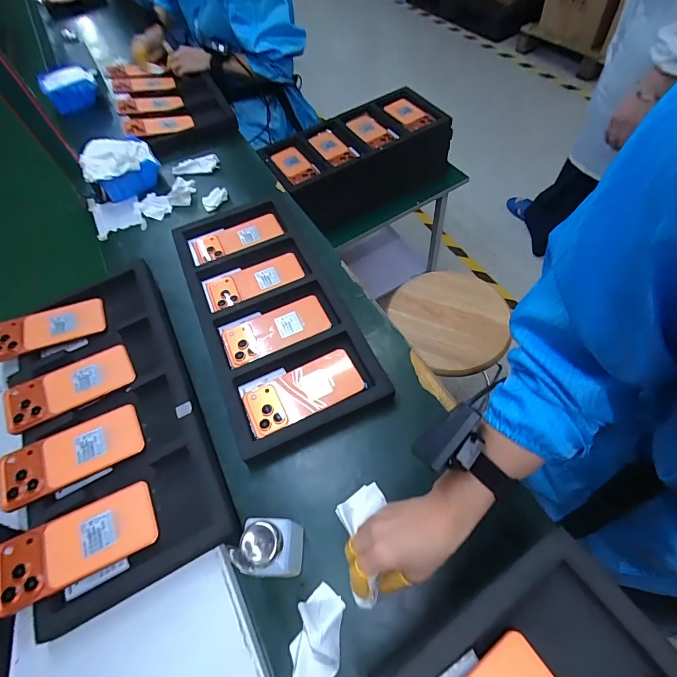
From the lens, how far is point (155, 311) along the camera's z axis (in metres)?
0.616

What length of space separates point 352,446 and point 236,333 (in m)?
0.265

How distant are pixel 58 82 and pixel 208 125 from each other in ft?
1.439

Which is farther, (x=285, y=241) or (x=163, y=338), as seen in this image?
(x=285, y=241)

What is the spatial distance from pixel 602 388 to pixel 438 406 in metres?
0.280

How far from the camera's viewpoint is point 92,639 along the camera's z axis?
429 mm

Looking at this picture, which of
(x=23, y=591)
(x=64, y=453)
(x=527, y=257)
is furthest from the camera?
(x=527, y=257)

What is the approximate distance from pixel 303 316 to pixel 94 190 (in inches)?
23.21

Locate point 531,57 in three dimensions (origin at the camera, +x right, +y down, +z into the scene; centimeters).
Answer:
(89.3, -129.8, 177.3)

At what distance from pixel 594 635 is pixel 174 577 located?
424mm

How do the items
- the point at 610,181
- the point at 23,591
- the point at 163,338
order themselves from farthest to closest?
the point at 163,338 → the point at 23,591 → the point at 610,181

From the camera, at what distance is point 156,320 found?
60.7 cm

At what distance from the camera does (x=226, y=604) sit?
43.3 cm

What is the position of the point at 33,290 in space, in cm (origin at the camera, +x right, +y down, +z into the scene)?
(-55.9, -8.8, 70.4)

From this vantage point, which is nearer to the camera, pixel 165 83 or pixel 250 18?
pixel 250 18

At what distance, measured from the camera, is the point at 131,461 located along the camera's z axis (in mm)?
514

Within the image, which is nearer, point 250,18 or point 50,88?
point 250,18

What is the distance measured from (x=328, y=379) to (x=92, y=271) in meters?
0.545

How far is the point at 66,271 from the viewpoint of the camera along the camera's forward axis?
73.5 centimetres

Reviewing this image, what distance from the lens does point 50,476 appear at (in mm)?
491

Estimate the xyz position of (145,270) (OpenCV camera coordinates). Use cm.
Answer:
(-33.9, -11.9, 67.3)

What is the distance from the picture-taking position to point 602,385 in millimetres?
304

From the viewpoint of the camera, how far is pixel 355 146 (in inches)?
41.12
